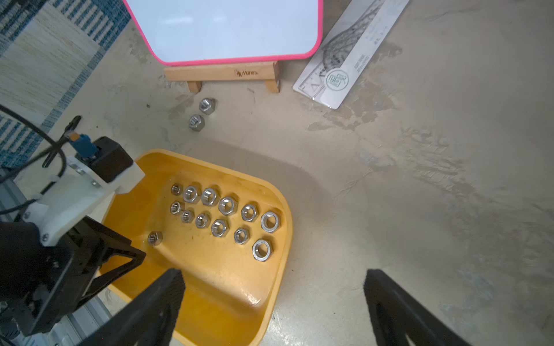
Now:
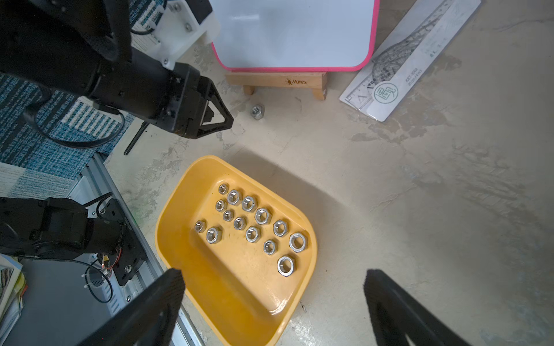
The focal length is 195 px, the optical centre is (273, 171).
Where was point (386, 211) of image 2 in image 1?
[346, 199]
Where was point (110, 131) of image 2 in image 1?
[21, 140]
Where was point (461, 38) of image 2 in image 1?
[399, 26]
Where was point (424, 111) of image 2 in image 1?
[373, 97]
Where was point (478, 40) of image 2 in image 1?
[413, 28]
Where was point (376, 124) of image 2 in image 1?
[331, 111]
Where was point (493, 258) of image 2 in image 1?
[443, 232]
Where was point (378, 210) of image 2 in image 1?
[339, 199]
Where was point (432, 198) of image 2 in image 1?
[388, 181]
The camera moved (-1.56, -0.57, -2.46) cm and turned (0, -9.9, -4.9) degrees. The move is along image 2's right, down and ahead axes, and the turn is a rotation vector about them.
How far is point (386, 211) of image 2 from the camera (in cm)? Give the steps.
Same point in image 1: (346, 199)
Lens distortion: small
Corrected for the turn = (346, 199) rotated by (0, 9.9, 4.9) degrees = (384, 210)
Disparity in x = 384 - 386 = -2 px, too small to triangulate
Depth by eye ≈ 25.3 cm
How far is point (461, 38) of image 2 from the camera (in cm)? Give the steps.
Same point in image 1: (399, 26)
Lens distortion: small, but non-square pixels can throw off triangulation
Depth by eye ≈ 28.1 cm
